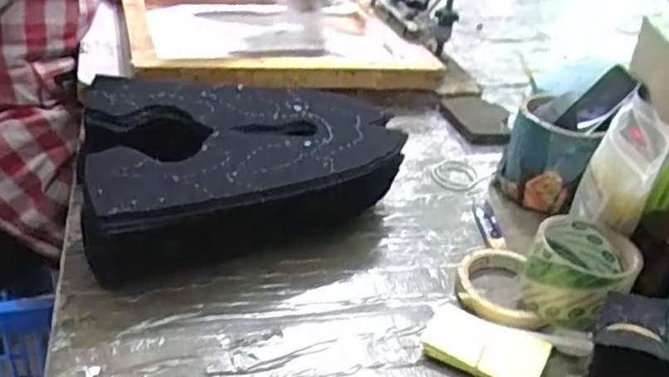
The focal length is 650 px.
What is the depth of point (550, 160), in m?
0.696
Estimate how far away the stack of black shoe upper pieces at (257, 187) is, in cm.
65.7
